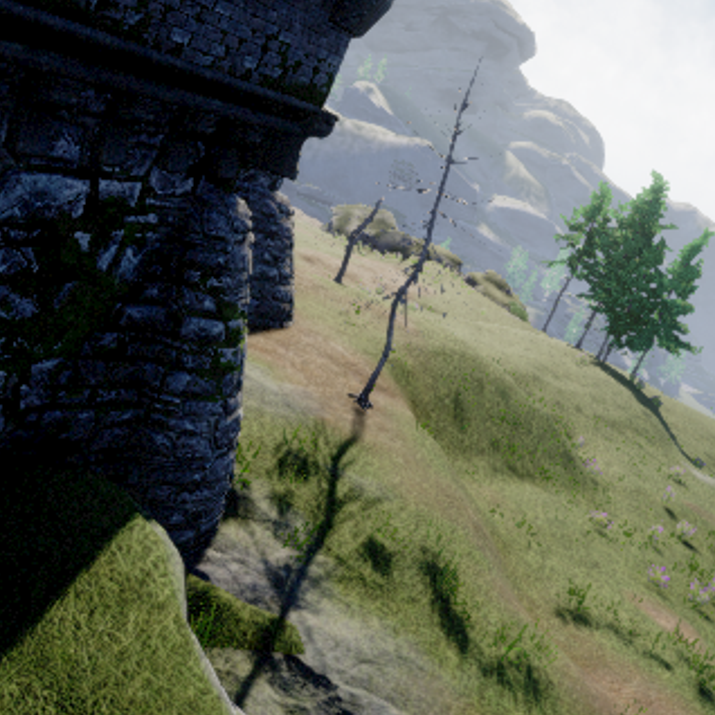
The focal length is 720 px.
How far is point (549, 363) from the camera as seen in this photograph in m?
36.0

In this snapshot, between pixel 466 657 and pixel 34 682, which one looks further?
pixel 466 657

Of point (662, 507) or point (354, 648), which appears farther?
point (662, 507)

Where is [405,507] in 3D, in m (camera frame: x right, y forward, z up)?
(1.06, 14.85, -2.84)

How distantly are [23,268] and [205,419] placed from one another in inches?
139

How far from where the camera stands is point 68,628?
320 inches

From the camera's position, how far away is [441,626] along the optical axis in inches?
491

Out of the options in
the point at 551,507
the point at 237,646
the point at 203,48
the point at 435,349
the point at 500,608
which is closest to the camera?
the point at 203,48

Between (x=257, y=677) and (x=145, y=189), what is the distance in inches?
252

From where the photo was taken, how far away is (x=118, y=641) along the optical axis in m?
8.21

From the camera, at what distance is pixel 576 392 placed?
3345 cm

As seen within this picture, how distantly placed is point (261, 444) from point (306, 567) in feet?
9.41

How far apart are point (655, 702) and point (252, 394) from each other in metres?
9.62

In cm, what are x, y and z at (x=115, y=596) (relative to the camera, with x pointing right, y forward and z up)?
(-247, 857, -244)

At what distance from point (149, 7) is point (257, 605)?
322 inches

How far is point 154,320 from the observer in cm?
1007

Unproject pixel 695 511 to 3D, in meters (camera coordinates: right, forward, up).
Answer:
(12.59, 26.34, -5.60)

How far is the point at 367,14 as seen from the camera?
9.22 meters

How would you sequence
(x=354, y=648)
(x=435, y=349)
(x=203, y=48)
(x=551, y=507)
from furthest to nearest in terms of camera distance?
1. (x=435, y=349)
2. (x=551, y=507)
3. (x=354, y=648)
4. (x=203, y=48)

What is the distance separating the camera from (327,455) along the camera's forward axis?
15049 mm

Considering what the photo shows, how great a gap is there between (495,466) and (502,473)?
0.28 meters

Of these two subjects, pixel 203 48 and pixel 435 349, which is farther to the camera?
pixel 435 349

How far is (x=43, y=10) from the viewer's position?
6.01 m
